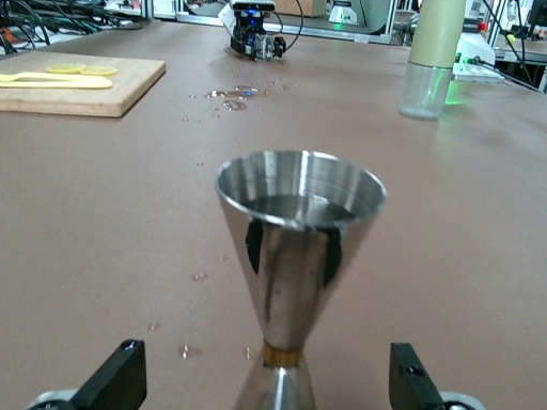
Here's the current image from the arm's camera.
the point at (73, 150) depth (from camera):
422 millimetres
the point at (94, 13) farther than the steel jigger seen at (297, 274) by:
1319 millimetres
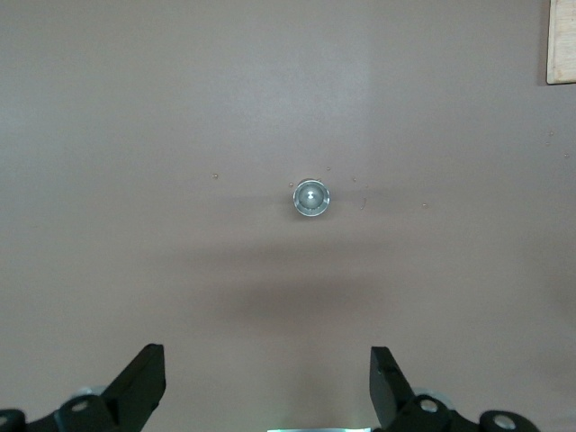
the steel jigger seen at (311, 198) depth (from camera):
486 millimetres
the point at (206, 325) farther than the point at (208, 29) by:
95 millimetres
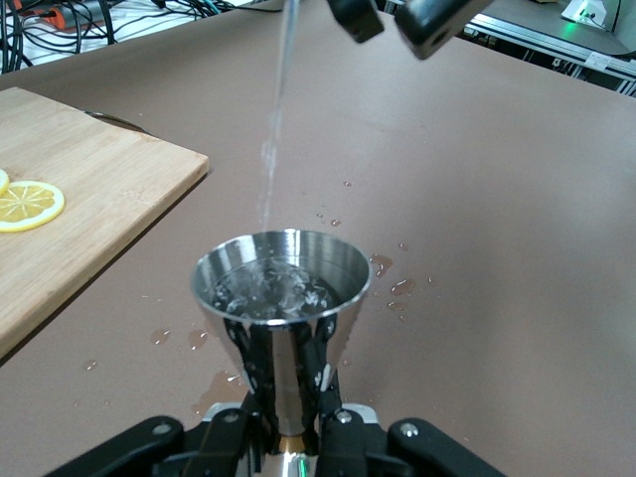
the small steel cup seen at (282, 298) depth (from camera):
119 millimetres
